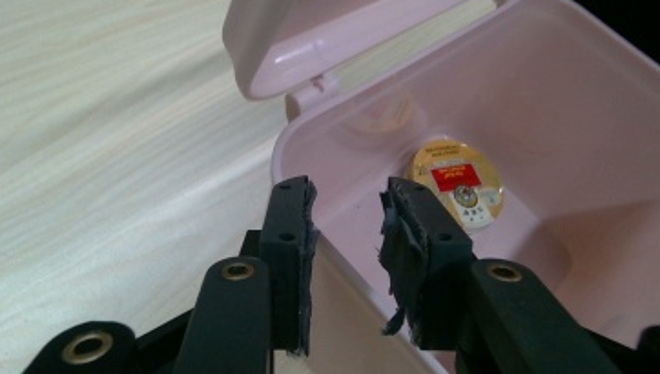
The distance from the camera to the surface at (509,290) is 0.067m.
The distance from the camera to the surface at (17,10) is 0.276m.
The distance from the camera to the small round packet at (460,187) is 0.270m.
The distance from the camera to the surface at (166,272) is 0.218m.
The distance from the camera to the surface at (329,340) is 0.170m.
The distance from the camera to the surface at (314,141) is 0.168m.
